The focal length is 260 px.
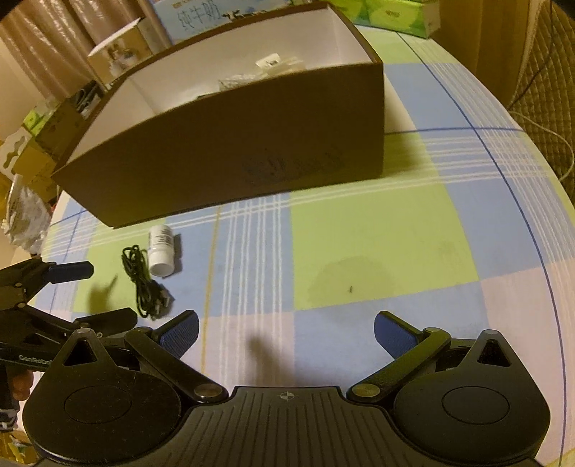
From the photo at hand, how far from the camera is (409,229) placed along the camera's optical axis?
208mm

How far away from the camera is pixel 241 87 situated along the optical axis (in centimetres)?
15.5

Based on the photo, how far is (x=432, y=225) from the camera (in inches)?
8.03

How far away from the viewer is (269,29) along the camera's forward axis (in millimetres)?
290

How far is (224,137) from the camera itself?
195 millimetres

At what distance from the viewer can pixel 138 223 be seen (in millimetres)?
300

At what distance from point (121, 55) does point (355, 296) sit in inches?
24.66

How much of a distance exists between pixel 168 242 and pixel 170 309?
0.066 metres

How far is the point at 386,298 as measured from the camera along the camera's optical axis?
0.616ft

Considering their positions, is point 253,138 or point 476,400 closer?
point 476,400

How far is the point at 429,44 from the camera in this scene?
344 millimetres

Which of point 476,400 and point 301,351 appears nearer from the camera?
point 476,400

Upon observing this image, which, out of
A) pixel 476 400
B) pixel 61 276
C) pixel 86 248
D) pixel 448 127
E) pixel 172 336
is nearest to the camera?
pixel 476 400

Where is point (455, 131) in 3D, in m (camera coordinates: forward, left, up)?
(0.242, -0.193, 0.133)

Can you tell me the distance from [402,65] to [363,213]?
29.7cm

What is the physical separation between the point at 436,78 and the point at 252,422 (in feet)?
1.443

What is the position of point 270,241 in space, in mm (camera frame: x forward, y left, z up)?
(238, 15, 6)

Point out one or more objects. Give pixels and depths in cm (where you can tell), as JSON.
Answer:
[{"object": "milk carton case", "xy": [201, 14]}, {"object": "brown cardboard box", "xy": [229, 158], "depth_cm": 21.6}, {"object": "coiled black cable", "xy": [146, 284]}, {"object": "white pill bottle", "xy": [161, 249], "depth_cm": 23.7}]
